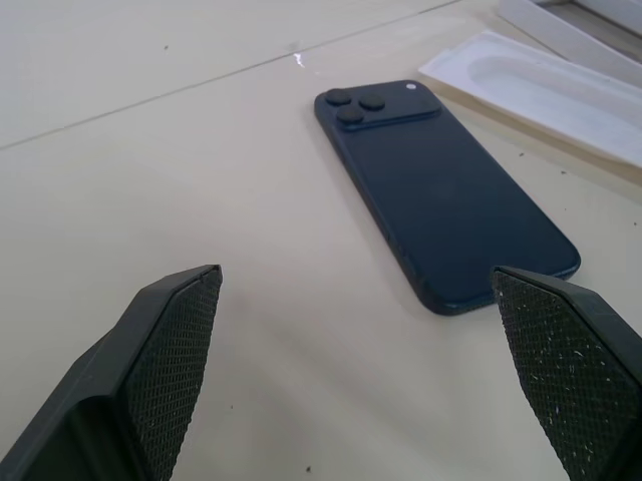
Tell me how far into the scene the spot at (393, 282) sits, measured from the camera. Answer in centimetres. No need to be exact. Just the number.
16
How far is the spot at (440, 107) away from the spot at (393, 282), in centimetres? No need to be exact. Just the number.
12
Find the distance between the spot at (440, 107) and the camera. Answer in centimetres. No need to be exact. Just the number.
22
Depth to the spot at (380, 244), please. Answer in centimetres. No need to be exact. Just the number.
18
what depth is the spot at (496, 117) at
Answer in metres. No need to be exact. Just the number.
0.24
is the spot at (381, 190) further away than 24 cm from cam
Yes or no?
no
